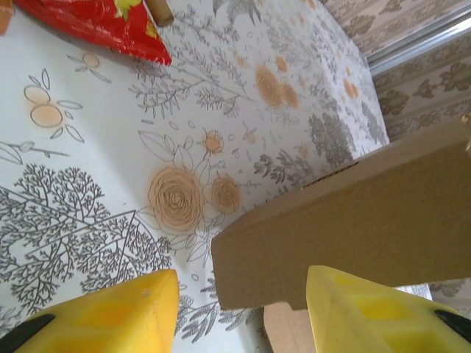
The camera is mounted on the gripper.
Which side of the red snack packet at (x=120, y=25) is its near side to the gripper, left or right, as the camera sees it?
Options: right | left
right
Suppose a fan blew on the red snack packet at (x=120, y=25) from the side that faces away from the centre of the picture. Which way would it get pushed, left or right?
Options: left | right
right
